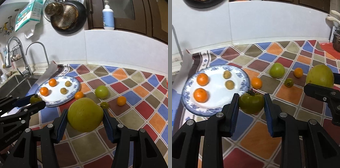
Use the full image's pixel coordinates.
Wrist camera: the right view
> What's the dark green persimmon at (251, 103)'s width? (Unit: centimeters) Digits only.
2.9
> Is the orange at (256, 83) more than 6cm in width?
no
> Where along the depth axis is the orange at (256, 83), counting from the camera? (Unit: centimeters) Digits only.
27.5
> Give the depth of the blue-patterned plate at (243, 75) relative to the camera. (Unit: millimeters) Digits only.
321
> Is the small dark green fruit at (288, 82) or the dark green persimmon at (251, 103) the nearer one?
dark green persimmon
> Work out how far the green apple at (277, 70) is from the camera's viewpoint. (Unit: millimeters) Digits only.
299
